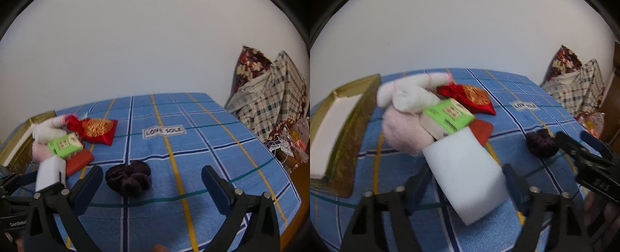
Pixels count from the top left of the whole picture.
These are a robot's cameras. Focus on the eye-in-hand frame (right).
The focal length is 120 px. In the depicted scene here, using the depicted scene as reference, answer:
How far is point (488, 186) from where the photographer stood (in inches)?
3.87

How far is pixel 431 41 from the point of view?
30.0 cm

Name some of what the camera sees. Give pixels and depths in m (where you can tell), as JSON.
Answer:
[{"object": "red embroidered pouch", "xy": [474, 97]}, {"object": "blue plaid cloth", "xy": [523, 120], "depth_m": 0.222}, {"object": "pink-and-white plush toy", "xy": [405, 108]}, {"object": "white foam block", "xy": [465, 174], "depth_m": 0.100}, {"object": "gold-sided box", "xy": [343, 124]}, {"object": "flat red wallet", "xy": [481, 131]}]

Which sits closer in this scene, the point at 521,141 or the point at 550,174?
the point at 550,174

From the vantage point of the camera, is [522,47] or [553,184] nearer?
[553,184]

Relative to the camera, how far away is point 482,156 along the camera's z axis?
0.111 meters

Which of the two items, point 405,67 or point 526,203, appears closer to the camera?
point 526,203

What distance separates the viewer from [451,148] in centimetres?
10.9

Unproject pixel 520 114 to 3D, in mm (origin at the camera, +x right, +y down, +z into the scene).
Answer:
(120, -42, 238)

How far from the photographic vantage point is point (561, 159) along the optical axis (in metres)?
0.160

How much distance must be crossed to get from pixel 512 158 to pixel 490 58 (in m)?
0.419

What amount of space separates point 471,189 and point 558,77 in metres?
0.759

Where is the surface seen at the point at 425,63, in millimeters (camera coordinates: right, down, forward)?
(-145, -248, 355)

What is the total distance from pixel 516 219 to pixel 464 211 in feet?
0.207

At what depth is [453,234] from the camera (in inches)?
3.25

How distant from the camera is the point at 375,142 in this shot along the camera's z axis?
137 millimetres

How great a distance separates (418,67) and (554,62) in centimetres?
71.4

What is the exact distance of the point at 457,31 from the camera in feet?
0.968
